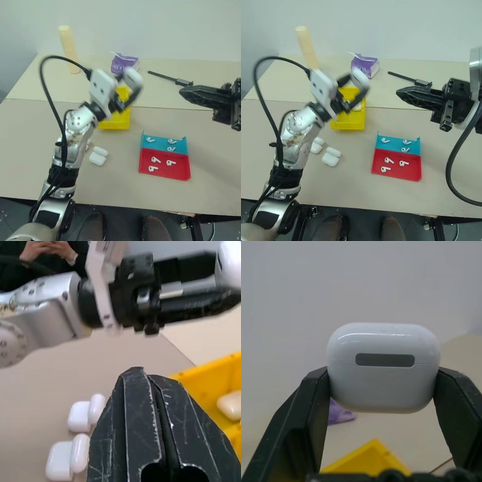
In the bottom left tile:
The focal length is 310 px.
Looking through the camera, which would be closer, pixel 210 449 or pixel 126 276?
pixel 210 449

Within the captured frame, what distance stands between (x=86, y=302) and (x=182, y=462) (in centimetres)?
22.2

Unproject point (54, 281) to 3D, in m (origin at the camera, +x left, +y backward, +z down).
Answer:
(0.057, -0.270, -0.070)

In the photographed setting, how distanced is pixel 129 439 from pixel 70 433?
0.364 meters

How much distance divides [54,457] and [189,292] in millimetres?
231

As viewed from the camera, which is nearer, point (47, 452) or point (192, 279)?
point (192, 279)

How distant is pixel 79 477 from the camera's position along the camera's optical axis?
0.349m

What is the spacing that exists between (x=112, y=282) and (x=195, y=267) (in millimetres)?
73

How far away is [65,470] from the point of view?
335 millimetres

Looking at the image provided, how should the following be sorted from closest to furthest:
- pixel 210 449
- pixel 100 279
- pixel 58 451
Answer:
pixel 210 449, pixel 100 279, pixel 58 451

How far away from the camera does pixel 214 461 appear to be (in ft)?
0.196

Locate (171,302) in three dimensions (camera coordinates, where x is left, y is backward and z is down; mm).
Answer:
(-42, -248, -48)

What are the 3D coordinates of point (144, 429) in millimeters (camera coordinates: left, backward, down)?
(-5, -64, 14)

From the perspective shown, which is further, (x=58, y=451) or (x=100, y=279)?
(x=58, y=451)

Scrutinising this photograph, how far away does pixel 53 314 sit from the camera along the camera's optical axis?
26.3 cm

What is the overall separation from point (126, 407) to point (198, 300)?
188 mm

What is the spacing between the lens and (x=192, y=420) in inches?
2.70

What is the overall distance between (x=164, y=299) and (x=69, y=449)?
20.6 cm

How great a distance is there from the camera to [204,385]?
38.8cm

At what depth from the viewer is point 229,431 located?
28.8cm

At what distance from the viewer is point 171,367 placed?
53.1 cm

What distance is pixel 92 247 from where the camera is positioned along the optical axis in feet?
0.740

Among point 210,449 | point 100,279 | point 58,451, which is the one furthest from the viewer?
point 58,451
